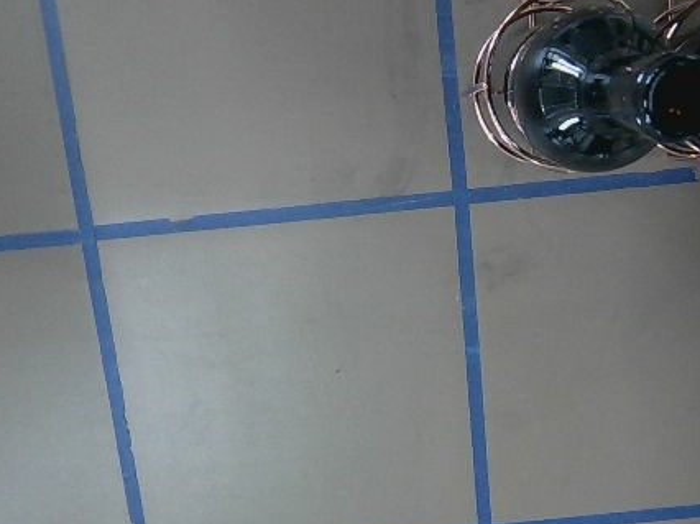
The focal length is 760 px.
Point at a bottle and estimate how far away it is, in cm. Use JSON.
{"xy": [597, 92], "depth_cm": 30.3}
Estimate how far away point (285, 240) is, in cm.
50.0
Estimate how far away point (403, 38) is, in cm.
47.5
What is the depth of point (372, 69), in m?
0.479
